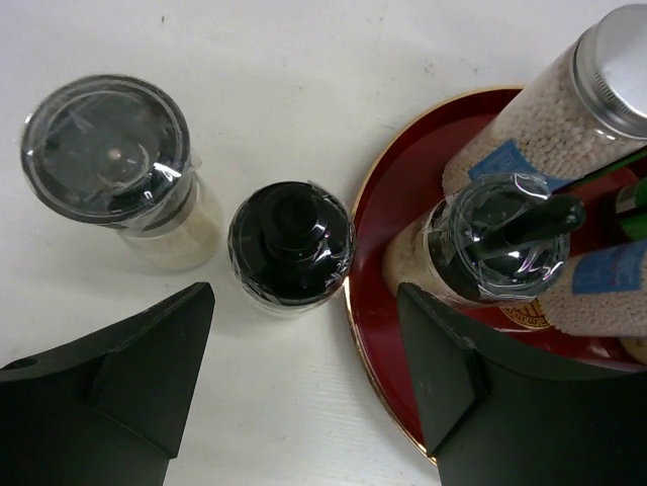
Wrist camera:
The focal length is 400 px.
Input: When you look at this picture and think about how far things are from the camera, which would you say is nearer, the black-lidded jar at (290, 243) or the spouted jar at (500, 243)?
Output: Going with the black-lidded jar.
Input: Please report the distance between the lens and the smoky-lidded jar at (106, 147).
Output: 5.9 in from the camera.
